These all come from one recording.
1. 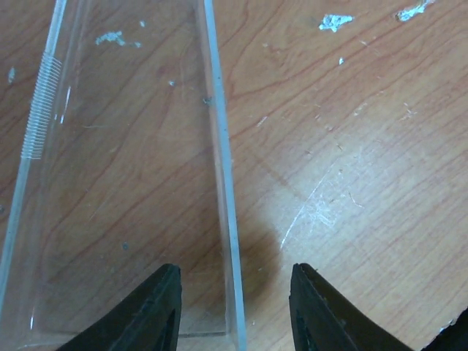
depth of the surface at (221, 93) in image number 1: 10.3cm
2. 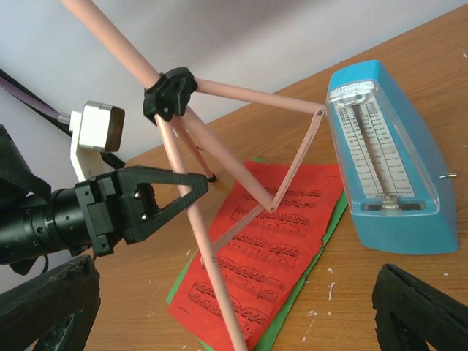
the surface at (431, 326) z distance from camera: 7.3cm
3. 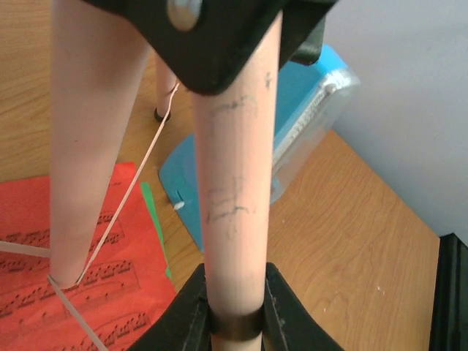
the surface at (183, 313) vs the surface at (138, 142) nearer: the surface at (183, 313)
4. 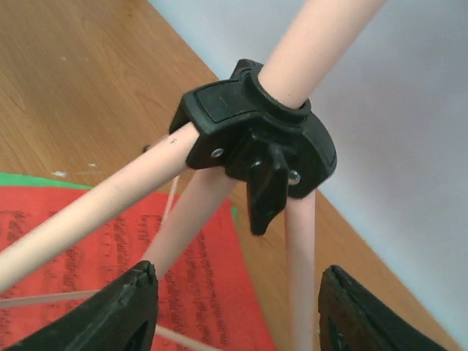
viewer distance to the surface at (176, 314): 30.6cm
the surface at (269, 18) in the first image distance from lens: 10.4cm
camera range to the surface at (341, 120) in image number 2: 23.0cm
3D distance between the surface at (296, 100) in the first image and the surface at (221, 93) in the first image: 2.8cm
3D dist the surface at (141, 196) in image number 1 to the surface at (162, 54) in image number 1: 5.1cm
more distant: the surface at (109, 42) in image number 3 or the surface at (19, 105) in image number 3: the surface at (19, 105) in image number 3
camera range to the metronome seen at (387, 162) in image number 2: 23.9cm
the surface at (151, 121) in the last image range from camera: 46.7cm
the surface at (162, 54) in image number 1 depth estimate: 10.1cm
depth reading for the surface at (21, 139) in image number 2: 79.3cm
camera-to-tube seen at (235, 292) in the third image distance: 6.1cm
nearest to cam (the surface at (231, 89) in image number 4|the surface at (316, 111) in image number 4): the surface at (231, 89) in image number 4
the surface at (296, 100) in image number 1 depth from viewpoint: 10.6cm
